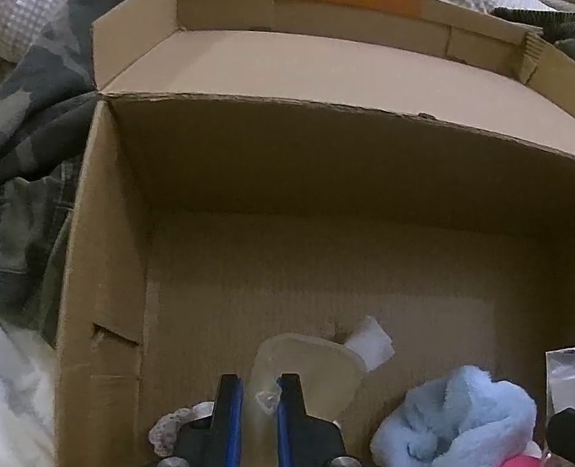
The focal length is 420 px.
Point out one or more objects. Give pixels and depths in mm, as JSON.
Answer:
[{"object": "camouflage garment", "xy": [14, 195], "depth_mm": 208}, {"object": "light blue fluffy cloth", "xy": [458, 436], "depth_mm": 171}, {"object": "open cardboard box", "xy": [400, 168], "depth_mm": 186}]

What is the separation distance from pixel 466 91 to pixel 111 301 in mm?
206

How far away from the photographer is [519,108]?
8.13 inches

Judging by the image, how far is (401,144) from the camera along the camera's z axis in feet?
0.550

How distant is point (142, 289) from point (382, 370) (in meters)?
0.137

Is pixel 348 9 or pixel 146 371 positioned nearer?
pixel 146 371

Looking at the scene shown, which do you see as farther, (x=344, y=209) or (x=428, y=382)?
(x=344, y=209)

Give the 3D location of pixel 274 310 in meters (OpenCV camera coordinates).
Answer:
(-0.007, 0.041, 0.222)

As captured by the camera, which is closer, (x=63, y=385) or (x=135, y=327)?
(x=63, y=385)

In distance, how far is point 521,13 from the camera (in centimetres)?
28.9

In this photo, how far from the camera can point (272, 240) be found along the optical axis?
23.6cm

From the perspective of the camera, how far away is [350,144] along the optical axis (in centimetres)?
17.0

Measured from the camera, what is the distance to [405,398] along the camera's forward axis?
0.697 ft

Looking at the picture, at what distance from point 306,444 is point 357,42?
28.8 cm

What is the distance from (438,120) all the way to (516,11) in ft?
0.839

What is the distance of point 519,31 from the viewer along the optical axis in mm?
284

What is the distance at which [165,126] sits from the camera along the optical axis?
15.6cm

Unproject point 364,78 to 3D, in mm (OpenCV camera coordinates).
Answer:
(37, -74, 187)
